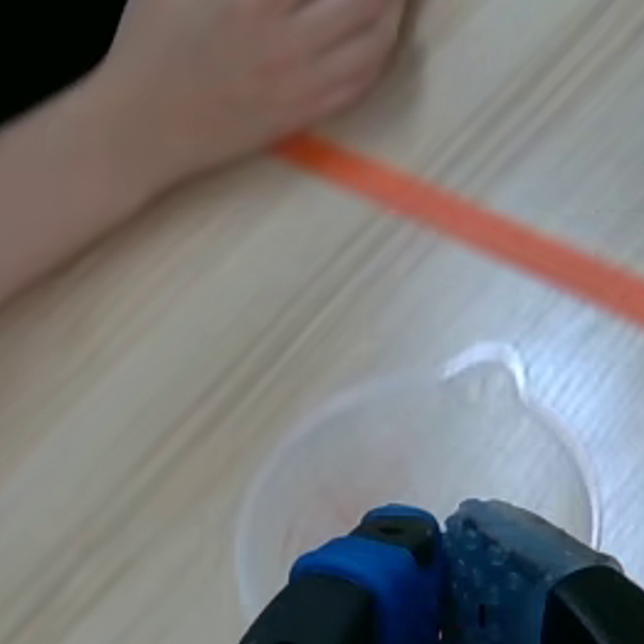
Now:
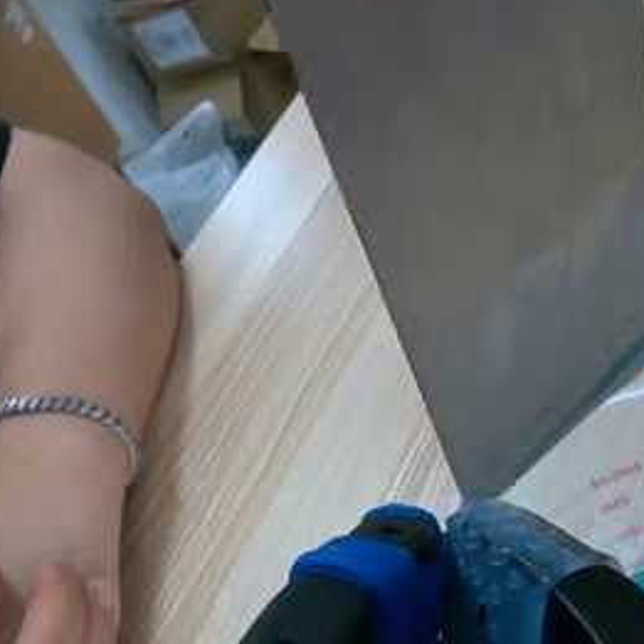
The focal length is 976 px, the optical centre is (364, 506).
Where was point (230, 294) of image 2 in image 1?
out of view
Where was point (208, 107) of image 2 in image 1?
out of view
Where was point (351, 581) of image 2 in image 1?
on the gripper
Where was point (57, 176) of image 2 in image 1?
out of view
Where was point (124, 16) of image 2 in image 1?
out of view
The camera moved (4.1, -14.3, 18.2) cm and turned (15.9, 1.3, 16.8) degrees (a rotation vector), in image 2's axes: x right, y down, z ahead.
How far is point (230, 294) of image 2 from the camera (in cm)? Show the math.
In image 1: out of view, so can't triangulate
Depth ≈ 46.8 cm
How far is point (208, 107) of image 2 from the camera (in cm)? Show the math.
In image 1: out of view, so can't triangulate
Depth ≈ 174.8 cm
